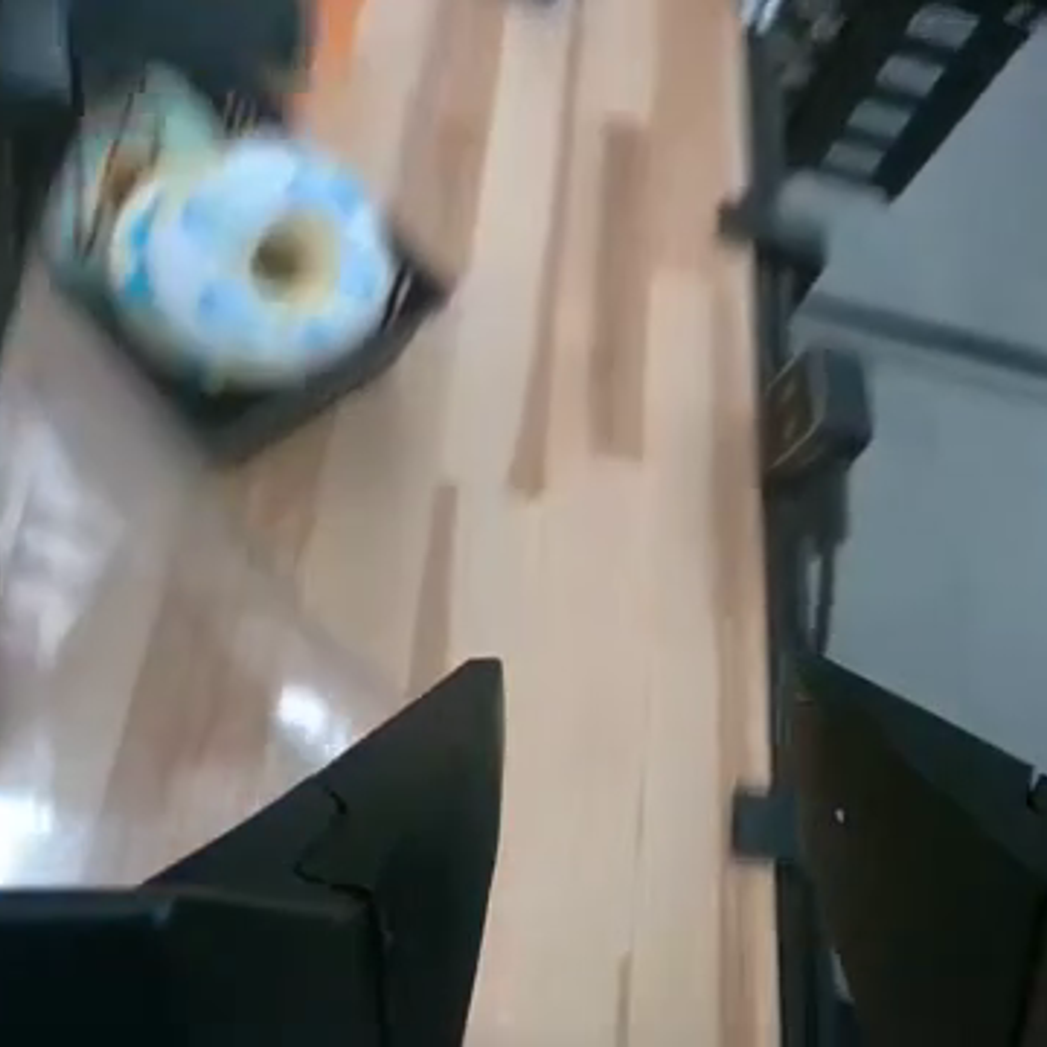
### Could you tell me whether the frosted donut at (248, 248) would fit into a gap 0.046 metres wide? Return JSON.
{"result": false}

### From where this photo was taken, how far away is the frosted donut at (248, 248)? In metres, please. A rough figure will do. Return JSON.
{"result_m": 0.32}

